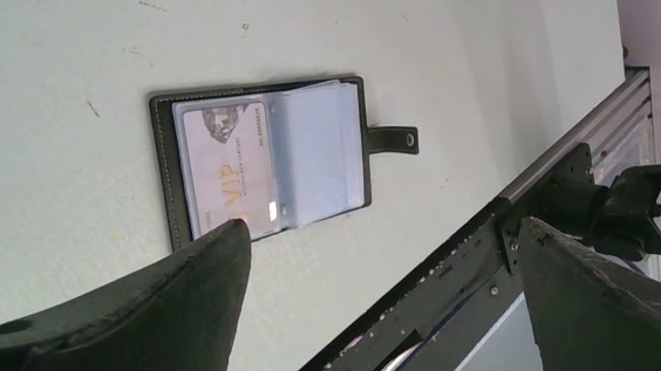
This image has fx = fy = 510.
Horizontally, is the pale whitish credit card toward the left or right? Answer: Left
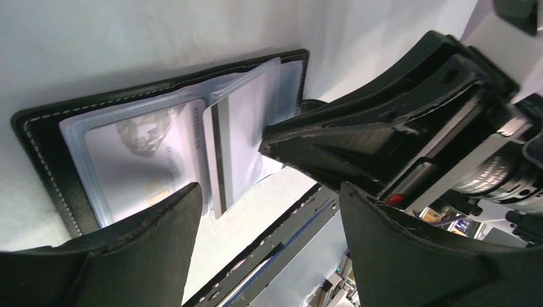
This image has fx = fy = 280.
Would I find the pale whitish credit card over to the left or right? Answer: Left
